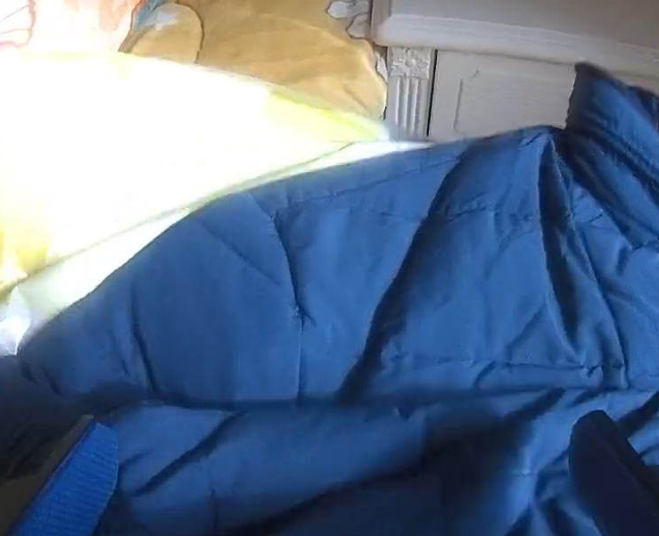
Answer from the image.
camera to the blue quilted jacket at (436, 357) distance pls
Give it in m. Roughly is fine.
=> 0.15 m
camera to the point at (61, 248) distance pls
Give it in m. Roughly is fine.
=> 0.18 m
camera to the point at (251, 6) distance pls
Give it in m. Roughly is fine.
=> 0.55 m
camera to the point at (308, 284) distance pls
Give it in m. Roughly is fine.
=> 0.16 m
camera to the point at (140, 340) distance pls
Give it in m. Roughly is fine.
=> 0.16 m
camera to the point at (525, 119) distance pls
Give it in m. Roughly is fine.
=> 0.58 m
